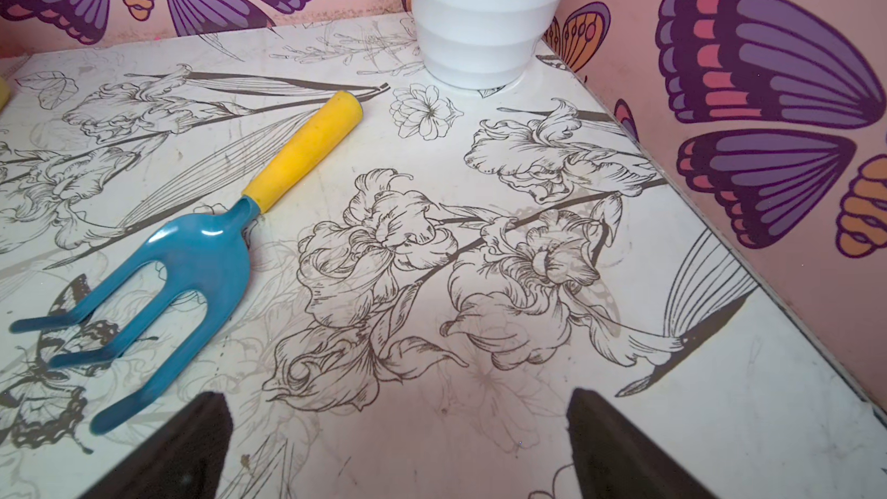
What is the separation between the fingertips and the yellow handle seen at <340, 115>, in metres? 0.192 metres.
